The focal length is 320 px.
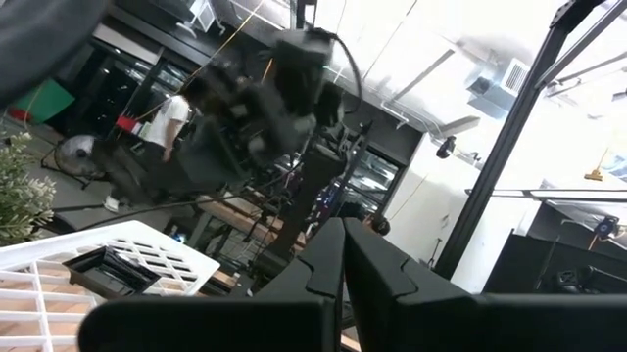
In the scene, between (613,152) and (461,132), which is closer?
(613,152)

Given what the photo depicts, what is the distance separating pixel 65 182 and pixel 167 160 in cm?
398.2

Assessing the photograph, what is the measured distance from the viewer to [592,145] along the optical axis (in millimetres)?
2783

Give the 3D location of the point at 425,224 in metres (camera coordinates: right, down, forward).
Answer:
(1.439, 0.590, 4.141)

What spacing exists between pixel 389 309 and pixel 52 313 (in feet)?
0.851

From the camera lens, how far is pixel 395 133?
4439 mm

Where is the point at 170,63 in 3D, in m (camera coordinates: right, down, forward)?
(-2.045, -1.649, 4.466)

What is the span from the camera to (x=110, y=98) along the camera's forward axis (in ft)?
14.358

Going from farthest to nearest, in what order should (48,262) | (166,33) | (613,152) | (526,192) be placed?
(166,33) > (526,192) > (613,152) > (48,262)

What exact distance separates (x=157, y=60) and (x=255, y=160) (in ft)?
16.389

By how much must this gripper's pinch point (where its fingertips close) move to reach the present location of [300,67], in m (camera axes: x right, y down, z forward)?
(-0.026, -0.133, 0.214)

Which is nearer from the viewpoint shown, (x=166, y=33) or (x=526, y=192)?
(x=526, y=192)

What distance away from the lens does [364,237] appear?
0.288 feet

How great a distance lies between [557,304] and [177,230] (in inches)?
105.16

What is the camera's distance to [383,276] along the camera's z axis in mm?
66

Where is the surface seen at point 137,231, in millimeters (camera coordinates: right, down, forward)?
(-245, 72, 434)

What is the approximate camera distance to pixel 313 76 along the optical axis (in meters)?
0.332

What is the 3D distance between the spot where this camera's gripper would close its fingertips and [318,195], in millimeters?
569

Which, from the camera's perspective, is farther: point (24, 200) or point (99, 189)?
point (99, 189)

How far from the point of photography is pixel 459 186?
13.691ft

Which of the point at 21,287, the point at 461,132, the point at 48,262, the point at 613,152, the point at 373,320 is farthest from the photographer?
the point at 461,132

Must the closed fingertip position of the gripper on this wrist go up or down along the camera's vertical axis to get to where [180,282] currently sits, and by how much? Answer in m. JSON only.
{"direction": "down", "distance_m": 0.100}

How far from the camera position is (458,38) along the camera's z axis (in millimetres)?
2714

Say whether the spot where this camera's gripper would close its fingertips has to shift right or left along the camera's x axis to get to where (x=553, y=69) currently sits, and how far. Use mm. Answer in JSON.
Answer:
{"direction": "right", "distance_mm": 566}

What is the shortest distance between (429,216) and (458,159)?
861 mm

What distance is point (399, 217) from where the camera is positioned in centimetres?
420.1

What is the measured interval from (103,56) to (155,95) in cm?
103.3
